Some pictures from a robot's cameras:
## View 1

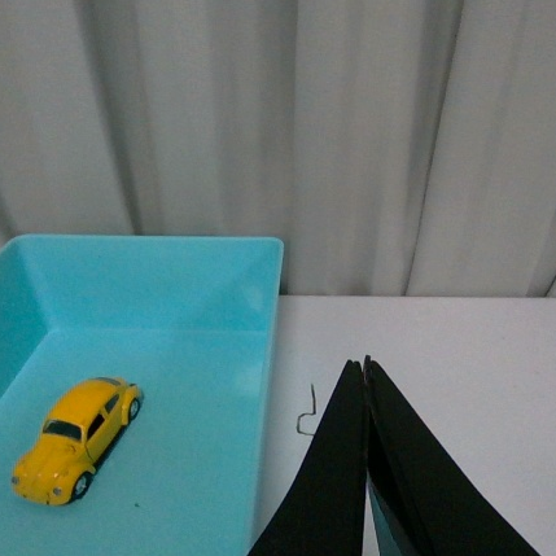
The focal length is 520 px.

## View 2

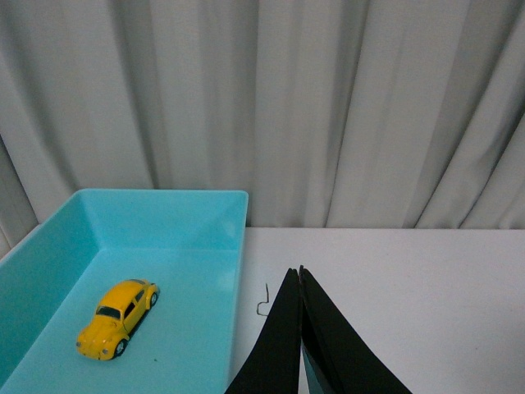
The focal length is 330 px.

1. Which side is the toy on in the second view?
Left
